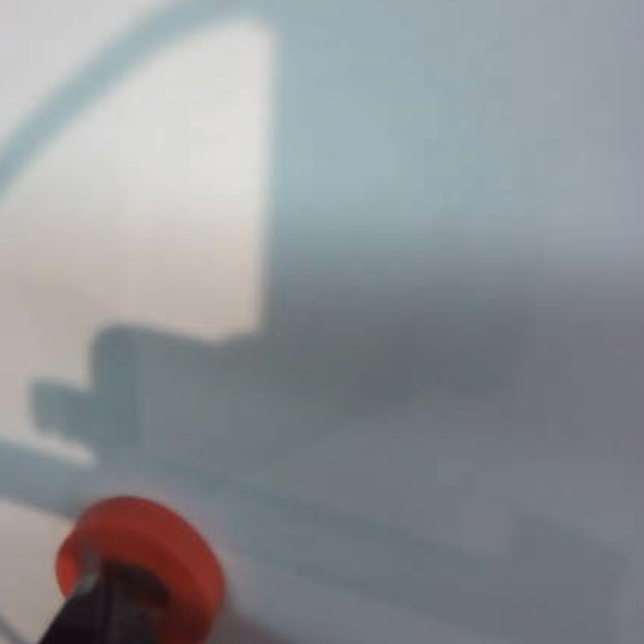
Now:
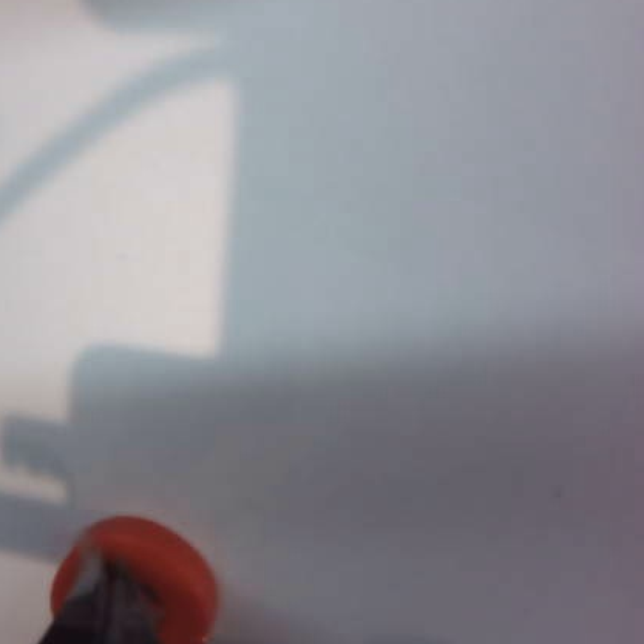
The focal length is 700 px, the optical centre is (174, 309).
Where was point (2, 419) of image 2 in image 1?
moved
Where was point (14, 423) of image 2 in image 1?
moved
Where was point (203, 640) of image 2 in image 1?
moved
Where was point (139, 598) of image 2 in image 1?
on the gripper
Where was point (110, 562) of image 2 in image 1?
on the gripper
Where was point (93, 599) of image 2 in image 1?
on the gripper
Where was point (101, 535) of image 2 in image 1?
moved
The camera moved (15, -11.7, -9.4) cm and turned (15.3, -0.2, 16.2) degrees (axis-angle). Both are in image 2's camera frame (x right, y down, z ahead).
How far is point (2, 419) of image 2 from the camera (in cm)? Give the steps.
Match in image 1: it moved, so can't triangulate
Depth ≈ 10.7 cm
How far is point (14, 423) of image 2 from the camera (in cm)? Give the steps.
Match in image 1: it moved, so can't triangulate
Depth ≈ 10.7 cm
